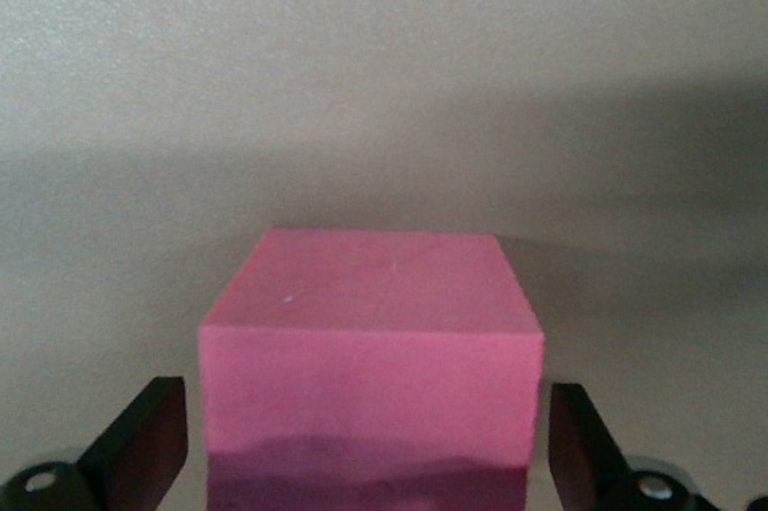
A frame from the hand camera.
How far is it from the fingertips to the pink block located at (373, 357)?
Approximately 6.7 centimeters.

